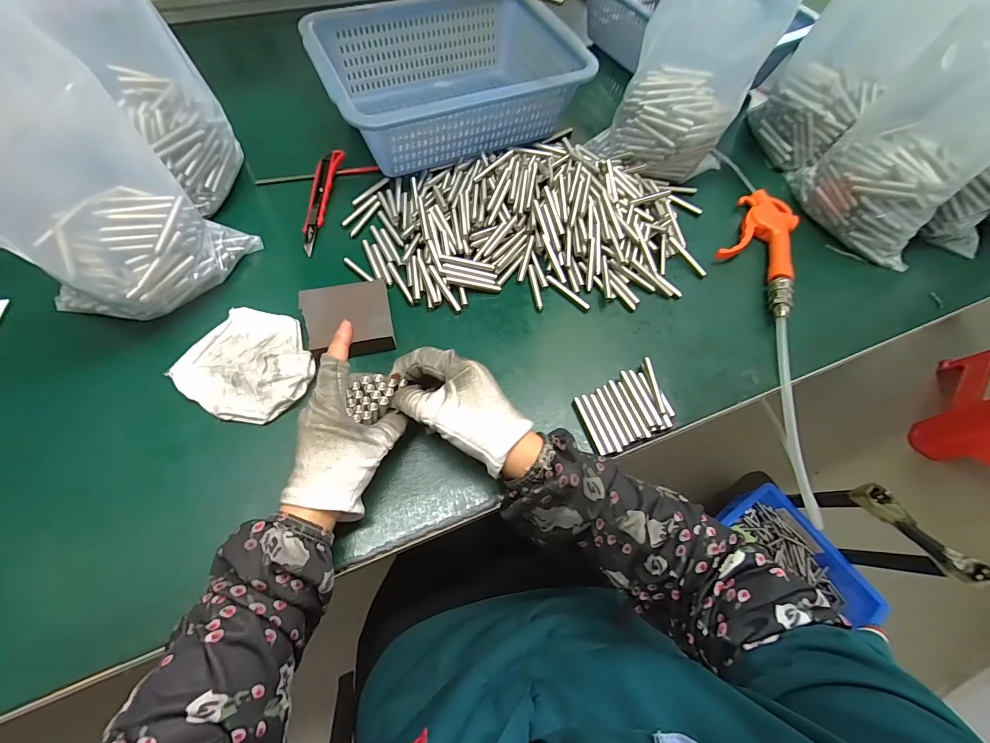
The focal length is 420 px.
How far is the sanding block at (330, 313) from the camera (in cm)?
40.4
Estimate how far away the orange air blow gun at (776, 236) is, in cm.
48.9
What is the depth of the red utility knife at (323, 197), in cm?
47.9
